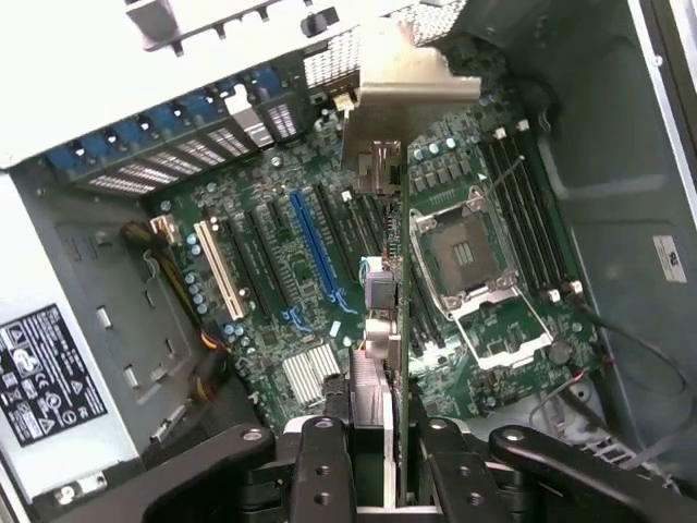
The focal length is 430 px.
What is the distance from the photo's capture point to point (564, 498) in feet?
0.294

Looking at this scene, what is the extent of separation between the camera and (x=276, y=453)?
0.102m

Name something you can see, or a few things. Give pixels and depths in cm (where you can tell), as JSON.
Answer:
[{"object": "gpu", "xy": [383, 316]}, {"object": "green motherboard", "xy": [273, 328], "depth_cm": 37.1}, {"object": "open CPU socket", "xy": [471, 258], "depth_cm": 37.1}, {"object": "bent bracket", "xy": [413, 86], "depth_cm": 8.1}]

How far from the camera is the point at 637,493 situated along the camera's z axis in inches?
3.11

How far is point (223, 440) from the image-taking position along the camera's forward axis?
9.7 cm

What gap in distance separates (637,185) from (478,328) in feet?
0.543

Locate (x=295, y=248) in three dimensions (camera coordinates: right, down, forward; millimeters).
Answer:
(-44, -15, 366)

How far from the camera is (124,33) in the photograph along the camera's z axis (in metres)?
0.366

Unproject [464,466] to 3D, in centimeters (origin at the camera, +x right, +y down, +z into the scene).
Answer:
(2.4, 4.0, 8.6)

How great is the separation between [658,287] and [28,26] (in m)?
0.534

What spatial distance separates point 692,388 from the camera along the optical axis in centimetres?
28.9

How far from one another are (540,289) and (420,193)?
0.133 metres

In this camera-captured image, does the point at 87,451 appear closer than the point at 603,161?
Yes

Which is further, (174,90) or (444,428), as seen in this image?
(174,90)

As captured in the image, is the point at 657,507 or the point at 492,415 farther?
the point at 492,415

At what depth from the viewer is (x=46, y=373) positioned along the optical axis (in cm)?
22.3

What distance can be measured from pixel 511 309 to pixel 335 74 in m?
0.244

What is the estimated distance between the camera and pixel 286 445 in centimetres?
10.6
